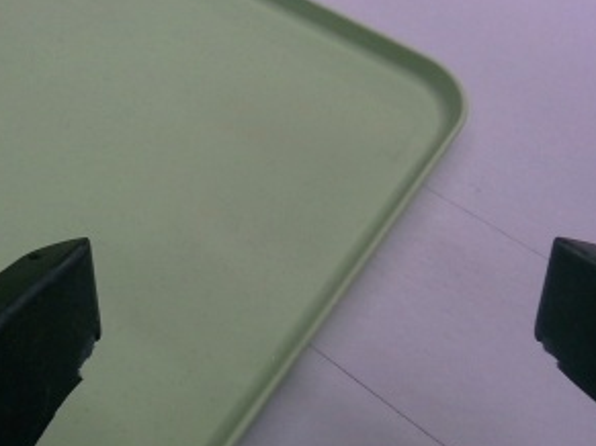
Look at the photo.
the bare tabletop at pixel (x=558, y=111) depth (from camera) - 9.6 inches
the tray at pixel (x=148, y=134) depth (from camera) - 8.5 inches
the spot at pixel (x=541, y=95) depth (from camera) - 9.8 inches
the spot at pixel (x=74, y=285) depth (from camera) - 3.1 inches
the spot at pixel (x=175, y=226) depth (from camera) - 7.6 inches
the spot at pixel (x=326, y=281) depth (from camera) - 7.4 inches
